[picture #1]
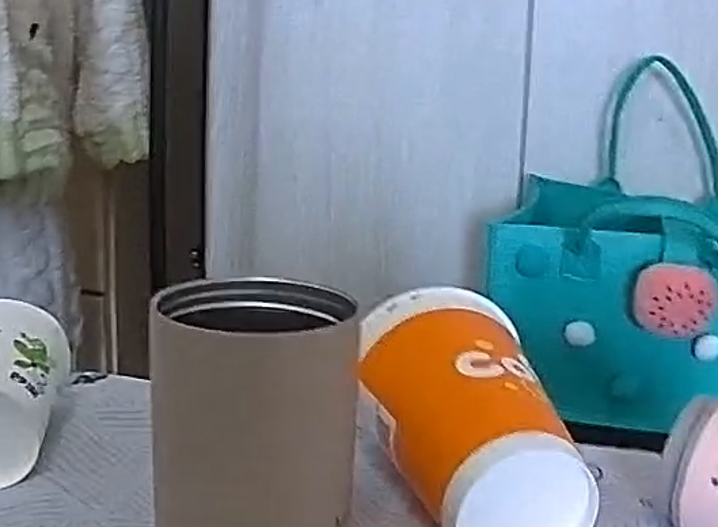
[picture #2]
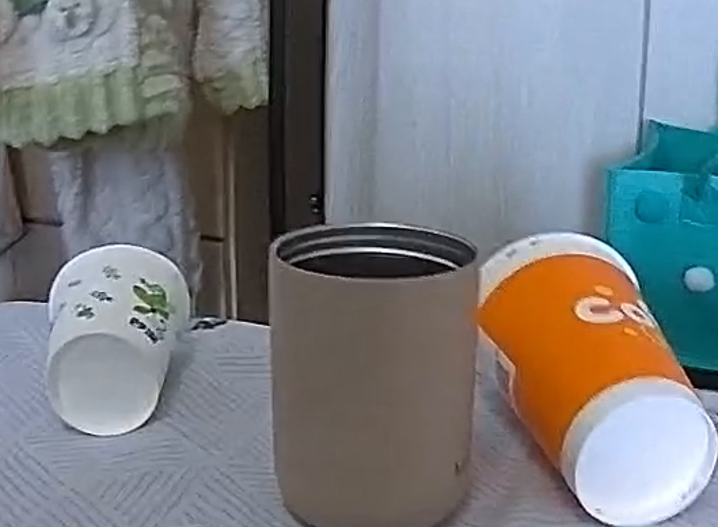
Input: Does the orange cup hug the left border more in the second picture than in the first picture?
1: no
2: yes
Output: 1
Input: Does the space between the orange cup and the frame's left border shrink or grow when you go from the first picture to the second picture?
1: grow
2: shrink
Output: 1
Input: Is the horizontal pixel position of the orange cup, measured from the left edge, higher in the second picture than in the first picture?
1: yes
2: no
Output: 1
